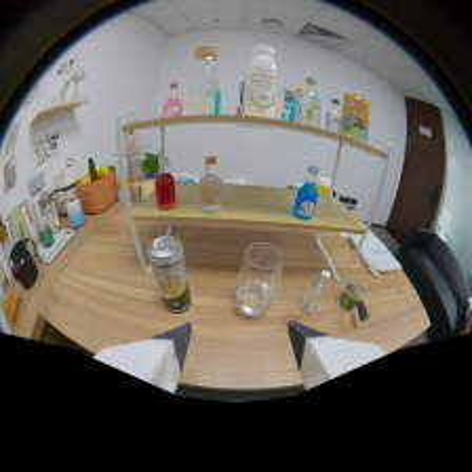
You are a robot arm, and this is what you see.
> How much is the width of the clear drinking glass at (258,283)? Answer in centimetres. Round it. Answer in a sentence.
The estimated width of the clear drinking glass at (258,283) is 6 centimetres.
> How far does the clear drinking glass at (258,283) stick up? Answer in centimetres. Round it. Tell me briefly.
The clear drinking glass at (258,283) stands 14 centimetres high.
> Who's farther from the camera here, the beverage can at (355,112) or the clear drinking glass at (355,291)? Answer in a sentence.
Of the pair the beverage can at (355,112) and the clear drinking glass at (355,291), the one farther out is the clear drinking glass.
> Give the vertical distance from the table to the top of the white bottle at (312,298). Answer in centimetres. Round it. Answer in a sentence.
The top of the white bottle at (312,298) is 10 centimetres above the table.
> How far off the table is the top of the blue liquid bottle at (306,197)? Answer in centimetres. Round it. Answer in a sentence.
The top of the blue liquid bottle at (306,197) is 25 centimetres above the table.
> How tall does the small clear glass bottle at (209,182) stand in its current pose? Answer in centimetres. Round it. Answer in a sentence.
In this pose, the height of the small clear glass bottle at (209,182) is 25 centimetres.
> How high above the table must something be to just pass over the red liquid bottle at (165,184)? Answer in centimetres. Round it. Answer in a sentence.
Measured up from the table, the highest point of the red liquid bottle at (165,184) is at 22 centimetres.
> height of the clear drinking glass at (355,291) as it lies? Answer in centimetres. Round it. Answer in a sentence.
The clear drinking glass at (355,291) rises 6 centimetres from the table.
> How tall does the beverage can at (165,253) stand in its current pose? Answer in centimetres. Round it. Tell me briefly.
The beverage can at (165,253) stands 15 centimetres high.
